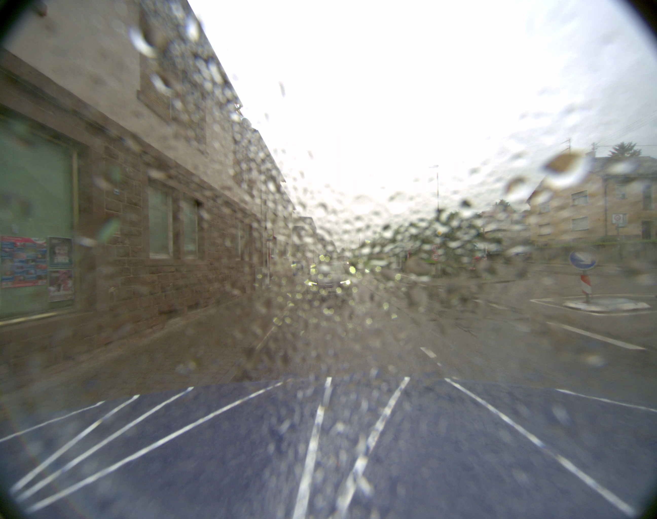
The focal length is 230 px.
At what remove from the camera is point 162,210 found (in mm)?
5251

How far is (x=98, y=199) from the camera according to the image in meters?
3.57

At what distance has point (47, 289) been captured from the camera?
9.98 feet

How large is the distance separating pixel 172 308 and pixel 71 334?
78.9 inches

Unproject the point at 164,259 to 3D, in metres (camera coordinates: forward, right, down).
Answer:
(5.26, -3.78, -0.05)

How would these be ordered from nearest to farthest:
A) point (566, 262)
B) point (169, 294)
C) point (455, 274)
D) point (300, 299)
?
1. point (169, 294)
2. point (566, 262)
3. point (300, 299)
4. point (455, 274)

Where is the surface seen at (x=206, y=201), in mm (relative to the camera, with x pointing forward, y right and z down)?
(6791, -3621, -1770)

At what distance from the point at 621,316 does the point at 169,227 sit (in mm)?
11096

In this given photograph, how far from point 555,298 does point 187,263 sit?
1173 cm

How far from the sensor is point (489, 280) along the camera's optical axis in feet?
41.9

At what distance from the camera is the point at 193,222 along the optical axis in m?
6.51

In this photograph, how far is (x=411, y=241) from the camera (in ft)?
91.5

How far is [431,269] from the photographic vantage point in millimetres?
17497

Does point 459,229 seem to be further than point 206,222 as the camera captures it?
Yes

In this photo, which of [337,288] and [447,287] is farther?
[447,287]

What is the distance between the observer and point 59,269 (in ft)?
10.5

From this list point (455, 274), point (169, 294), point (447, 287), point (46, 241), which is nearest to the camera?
point (46, 241)

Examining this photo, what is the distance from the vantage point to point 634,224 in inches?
877

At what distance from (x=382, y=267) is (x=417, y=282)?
1775 centimetres

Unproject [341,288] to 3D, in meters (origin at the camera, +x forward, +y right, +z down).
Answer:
(8.55, 0.42, 0.98)

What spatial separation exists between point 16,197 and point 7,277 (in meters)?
0.96

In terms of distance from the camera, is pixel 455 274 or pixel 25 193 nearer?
pixel 25 193

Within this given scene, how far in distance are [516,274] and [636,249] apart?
24.8 feet
